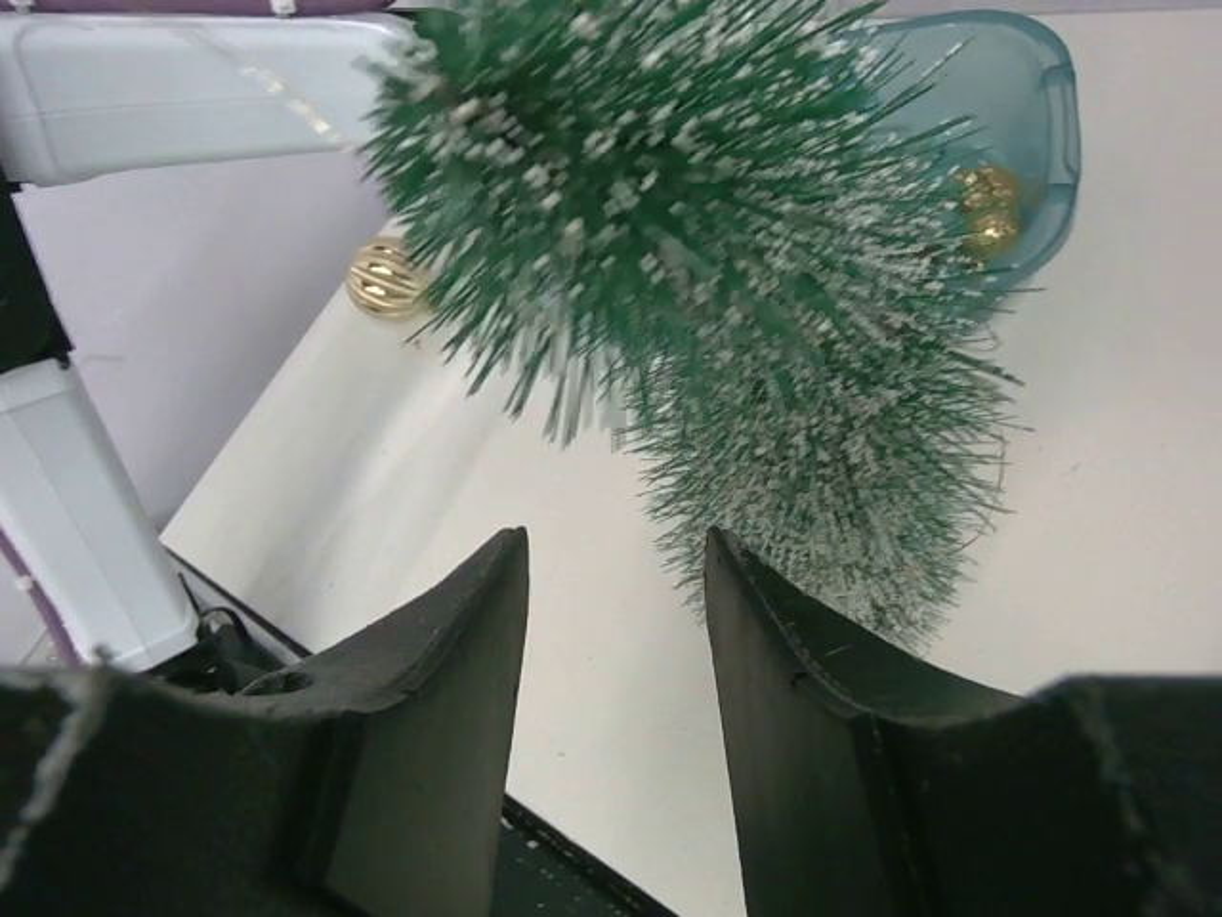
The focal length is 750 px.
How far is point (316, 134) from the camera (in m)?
0.342
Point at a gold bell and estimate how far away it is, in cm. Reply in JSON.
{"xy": [388, 285], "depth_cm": 68.7}
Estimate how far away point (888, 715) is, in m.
0.060
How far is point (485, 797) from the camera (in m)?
0.105
